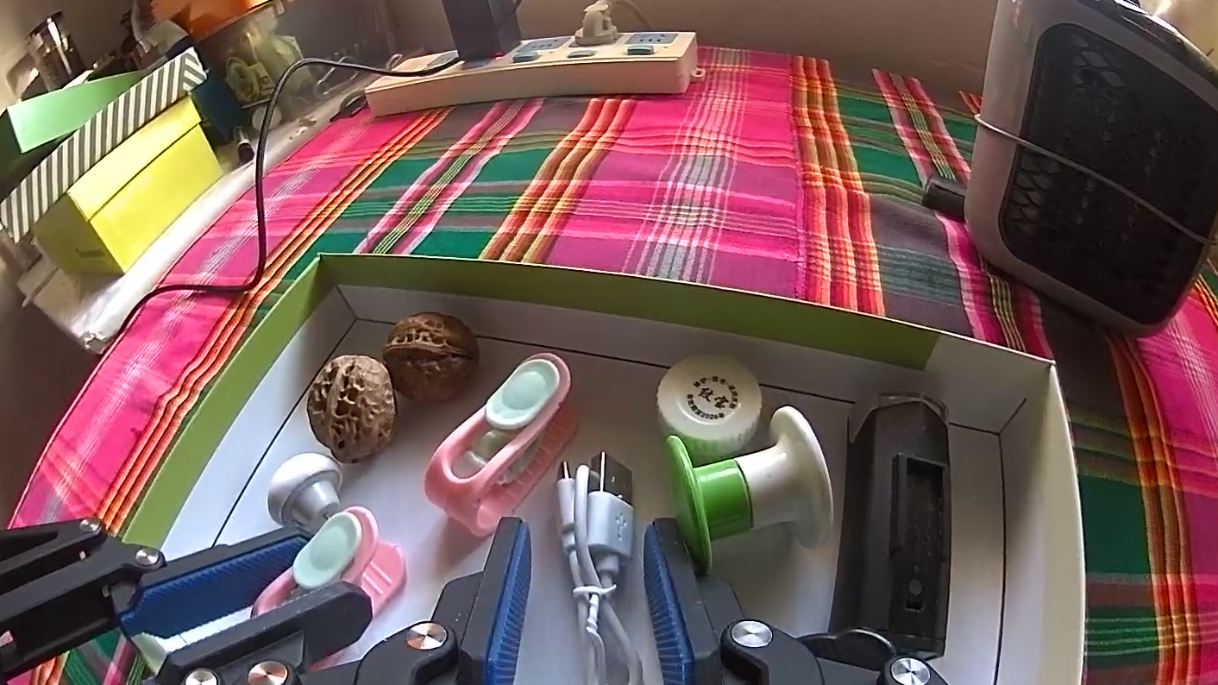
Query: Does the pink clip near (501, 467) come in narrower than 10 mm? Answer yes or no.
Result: no
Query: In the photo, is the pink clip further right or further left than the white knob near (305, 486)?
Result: right
